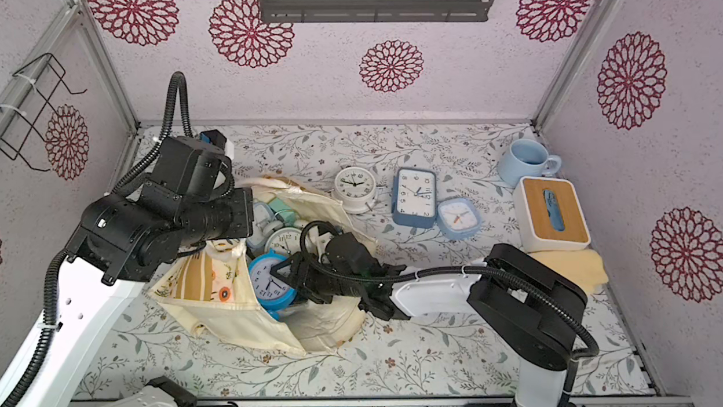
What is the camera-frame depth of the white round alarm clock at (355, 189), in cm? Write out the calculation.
True size ~ 11.8 cm
Opposite edges: (355, 166), (355, 212)
Size in the image = 212 - 166 = 46 px
Focal length ~ 430 px
Depth = focal length * true size / size in the image = 430 * 11.8 / 46 = 110.3 cm
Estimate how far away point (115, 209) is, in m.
0.417
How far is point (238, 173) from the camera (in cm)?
112.1
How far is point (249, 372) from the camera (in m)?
0.820
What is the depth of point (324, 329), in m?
0.821
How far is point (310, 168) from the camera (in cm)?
113.7
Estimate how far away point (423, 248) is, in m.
0.984
